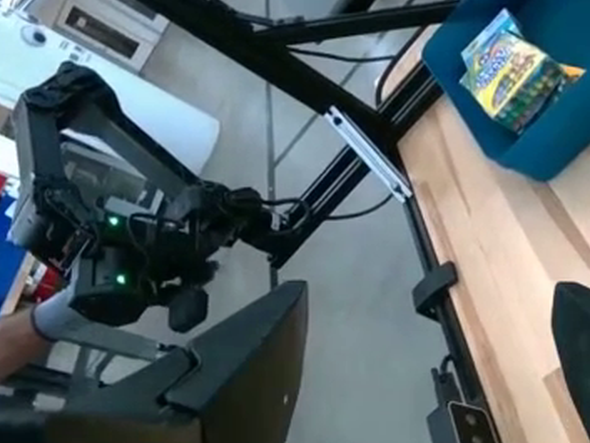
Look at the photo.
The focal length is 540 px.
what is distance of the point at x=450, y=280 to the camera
approx. 52.1 centimeters
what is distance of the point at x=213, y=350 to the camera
approx. 7.7 centimeters
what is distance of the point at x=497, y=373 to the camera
approx. 43.6 centimeters
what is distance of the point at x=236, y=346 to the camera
approx. 7.8 centimeters
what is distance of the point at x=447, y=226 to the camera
approx. 56.7 centimeters
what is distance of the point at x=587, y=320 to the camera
approx. 8.3 centimeters
